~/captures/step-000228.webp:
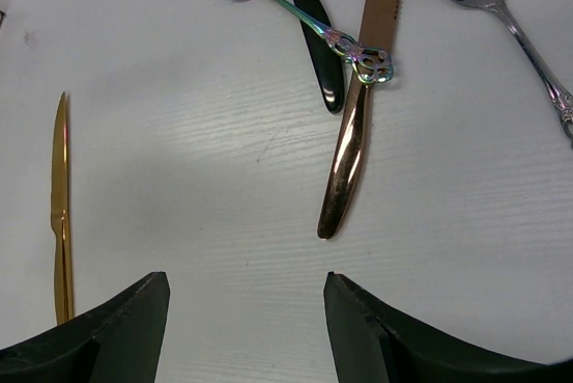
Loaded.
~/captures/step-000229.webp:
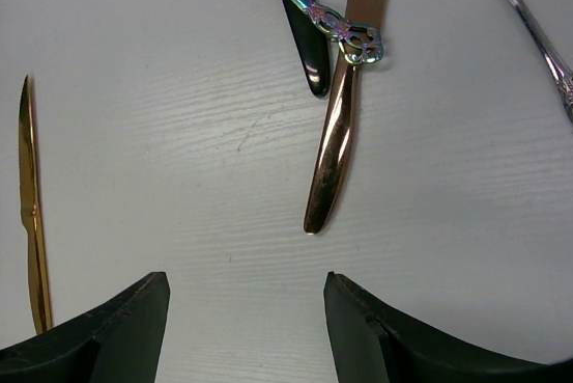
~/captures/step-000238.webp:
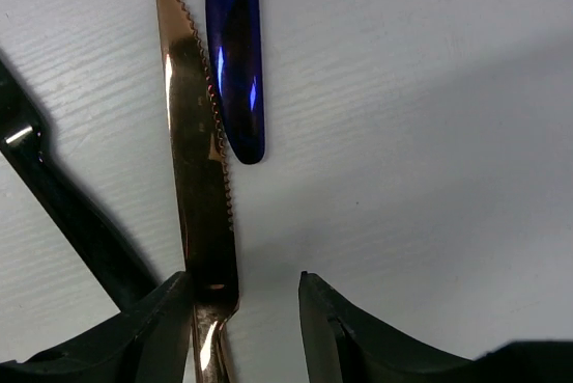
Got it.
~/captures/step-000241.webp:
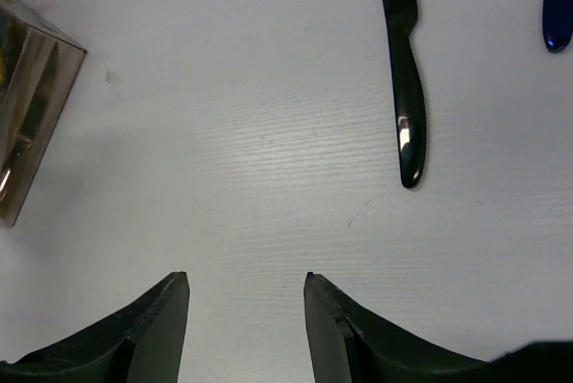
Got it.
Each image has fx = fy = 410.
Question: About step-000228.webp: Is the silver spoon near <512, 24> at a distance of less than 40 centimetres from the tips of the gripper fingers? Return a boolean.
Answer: true

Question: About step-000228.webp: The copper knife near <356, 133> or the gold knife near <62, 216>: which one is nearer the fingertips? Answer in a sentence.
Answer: Of the copper knife near <356, 133> and the gold knife near <62, 216>, the manipulator's fingertips sit nearer to the copper knife.

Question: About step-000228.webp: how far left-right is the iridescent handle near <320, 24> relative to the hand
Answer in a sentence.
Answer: Seen from the wrist camera, the iridescent handle near <320, 24> is offset from the fingertips by 4.5 centimetres to the right.

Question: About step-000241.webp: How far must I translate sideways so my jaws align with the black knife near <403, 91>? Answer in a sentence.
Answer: The sideways correction needed to align the end effector with the black knife near <403, 91> is 9.5 centimetres to the right.

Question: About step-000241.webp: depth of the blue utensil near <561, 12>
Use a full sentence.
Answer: The distance between the camera and the blue utensil near <561, 12> comes out to 20.6 centimetres.

